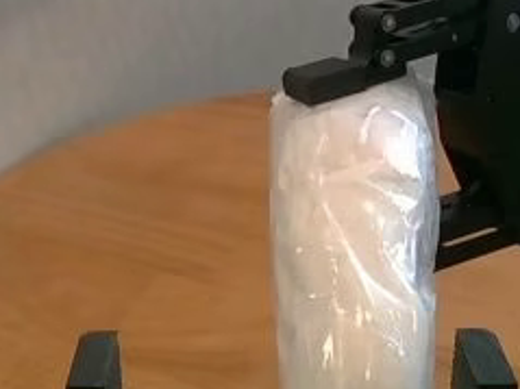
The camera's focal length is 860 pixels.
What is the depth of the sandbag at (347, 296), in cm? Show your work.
True span ≈ 3.8 cm
Endpoints: (275, 296), (436, 296)
Apparent span = 436 − 275 = 161 px
Distance = focal length × true span / apparent span = 860 × 3.8 / 161 = 20.3 cm
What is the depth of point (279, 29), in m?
0.956
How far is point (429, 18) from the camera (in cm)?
24.7
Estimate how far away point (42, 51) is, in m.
0.758
